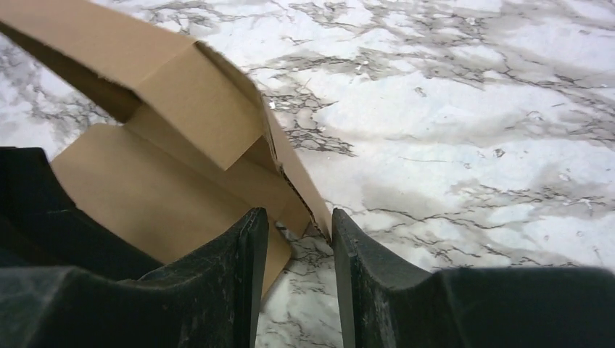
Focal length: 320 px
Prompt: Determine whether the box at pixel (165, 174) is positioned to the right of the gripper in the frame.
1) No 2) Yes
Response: 1

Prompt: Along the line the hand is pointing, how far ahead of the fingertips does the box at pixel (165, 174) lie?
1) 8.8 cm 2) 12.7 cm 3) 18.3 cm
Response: 1

